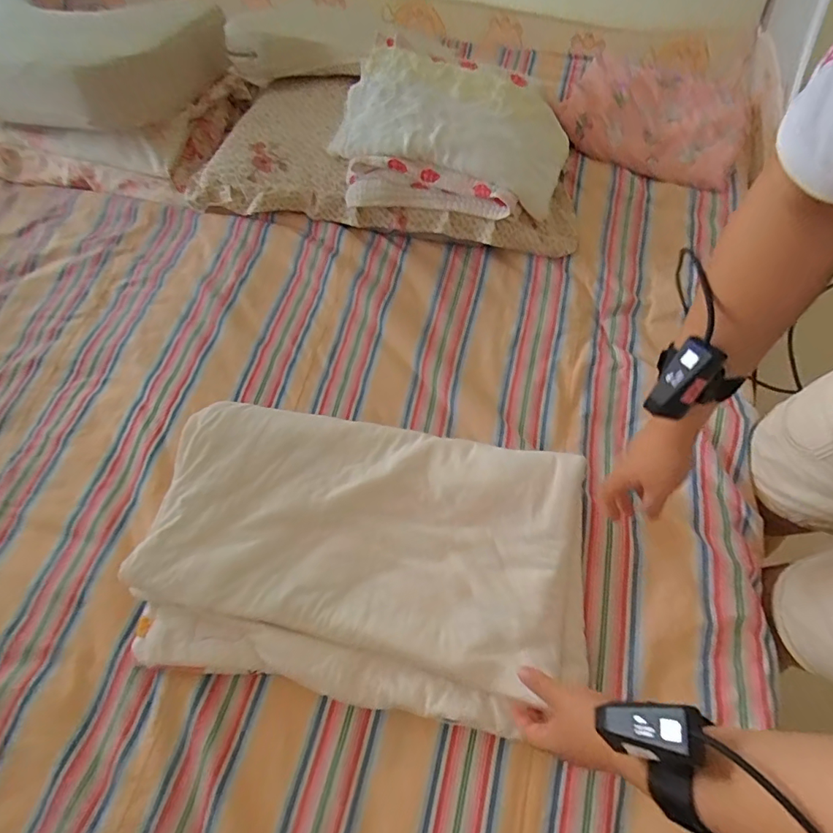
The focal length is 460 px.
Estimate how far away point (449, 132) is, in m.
0.765
